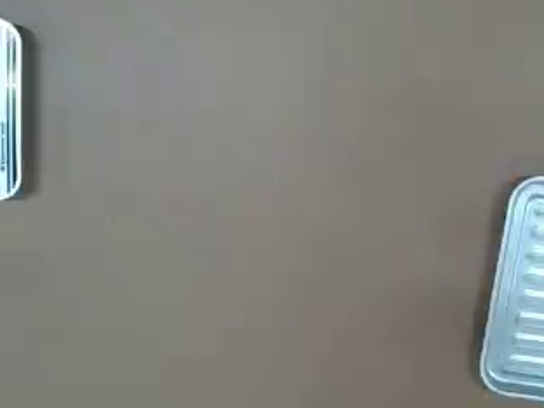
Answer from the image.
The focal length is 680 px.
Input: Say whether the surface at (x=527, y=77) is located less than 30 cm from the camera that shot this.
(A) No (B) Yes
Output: (A) No
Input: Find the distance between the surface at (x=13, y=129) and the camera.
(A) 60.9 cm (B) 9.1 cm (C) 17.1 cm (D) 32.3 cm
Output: (A) 60.9 cm
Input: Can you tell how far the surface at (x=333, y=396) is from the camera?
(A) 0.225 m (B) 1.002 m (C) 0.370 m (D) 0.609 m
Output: (D) 0.609 m
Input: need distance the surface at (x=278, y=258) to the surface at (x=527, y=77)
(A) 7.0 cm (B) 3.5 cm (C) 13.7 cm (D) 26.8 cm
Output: (D) 26.8 cm
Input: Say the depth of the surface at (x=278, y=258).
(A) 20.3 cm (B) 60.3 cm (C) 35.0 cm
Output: (B) 60.3 cm
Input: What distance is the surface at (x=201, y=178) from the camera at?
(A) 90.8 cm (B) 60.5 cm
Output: (B) 60.5 cm
